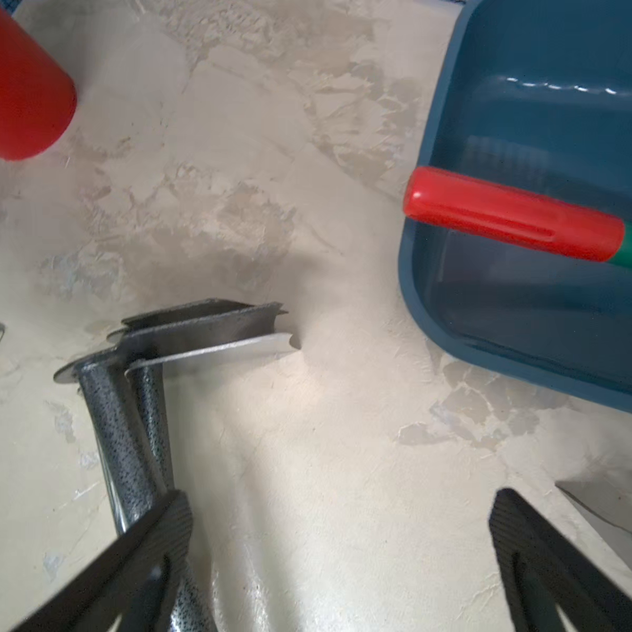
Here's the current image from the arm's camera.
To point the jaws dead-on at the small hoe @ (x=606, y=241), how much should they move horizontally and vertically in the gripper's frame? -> 13.7cm to the right, 3.7cm up.
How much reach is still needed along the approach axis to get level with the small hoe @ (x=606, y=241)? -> 11.8cm.
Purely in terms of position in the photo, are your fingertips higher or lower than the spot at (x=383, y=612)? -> Higher.
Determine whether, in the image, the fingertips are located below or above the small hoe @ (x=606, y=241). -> Below.
